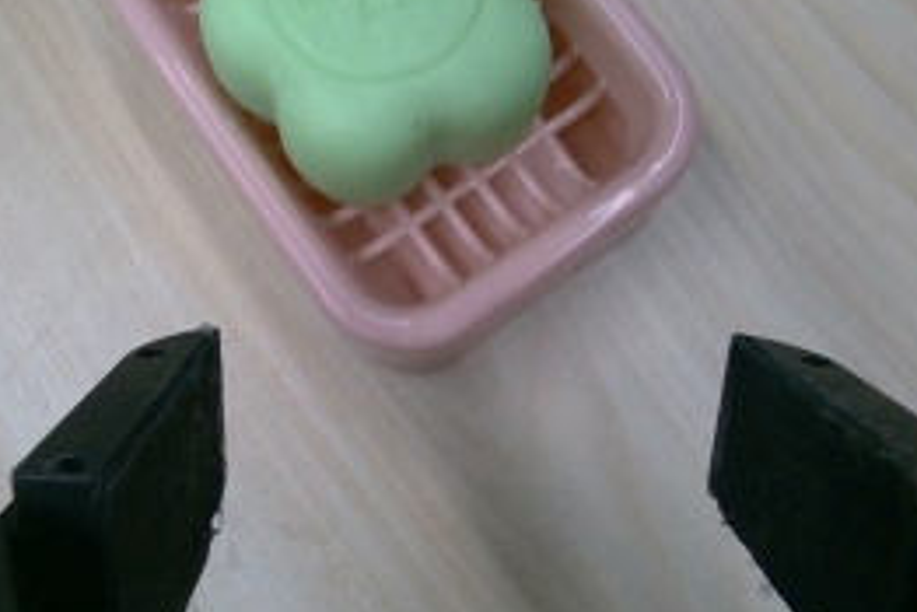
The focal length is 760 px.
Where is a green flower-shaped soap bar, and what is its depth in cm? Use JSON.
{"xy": [372, 22], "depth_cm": 12.8}
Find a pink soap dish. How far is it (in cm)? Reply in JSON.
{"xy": [418, 267], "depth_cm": 16.2}
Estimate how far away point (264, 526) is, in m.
0.170
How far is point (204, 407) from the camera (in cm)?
9.0
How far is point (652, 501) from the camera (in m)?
0.167
